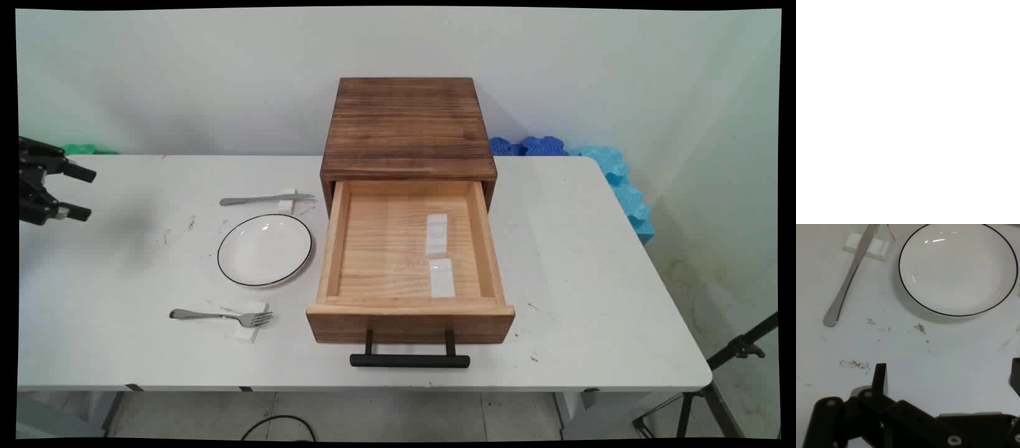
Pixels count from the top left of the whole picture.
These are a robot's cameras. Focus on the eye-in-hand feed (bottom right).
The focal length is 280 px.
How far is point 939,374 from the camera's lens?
1.332 feet

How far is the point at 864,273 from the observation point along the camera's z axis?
0.48 metres

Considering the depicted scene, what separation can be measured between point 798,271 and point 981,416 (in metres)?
0.45

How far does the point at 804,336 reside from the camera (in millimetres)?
432

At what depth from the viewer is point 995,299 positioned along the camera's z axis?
1.422 feet

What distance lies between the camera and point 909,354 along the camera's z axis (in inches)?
16.47

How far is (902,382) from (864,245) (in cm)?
24.3

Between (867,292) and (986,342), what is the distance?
0.666 feet

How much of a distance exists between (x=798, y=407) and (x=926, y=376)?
18.2 cm

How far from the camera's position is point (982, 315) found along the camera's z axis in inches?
17.41

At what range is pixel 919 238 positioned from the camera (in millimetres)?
467

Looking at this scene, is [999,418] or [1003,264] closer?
[999,418]

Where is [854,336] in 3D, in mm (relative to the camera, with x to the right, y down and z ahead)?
(-82, 1, 430)

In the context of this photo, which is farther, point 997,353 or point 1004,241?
point 1004,241

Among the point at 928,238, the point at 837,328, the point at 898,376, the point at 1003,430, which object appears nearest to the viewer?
the point at 1003,430

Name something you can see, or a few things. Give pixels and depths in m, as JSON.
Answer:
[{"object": "small white block", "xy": [875, 248], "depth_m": 0.477}]

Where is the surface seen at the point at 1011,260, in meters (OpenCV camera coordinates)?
(0.160, -0.117, 0.445)

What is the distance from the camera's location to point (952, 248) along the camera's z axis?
47.9 centimetres
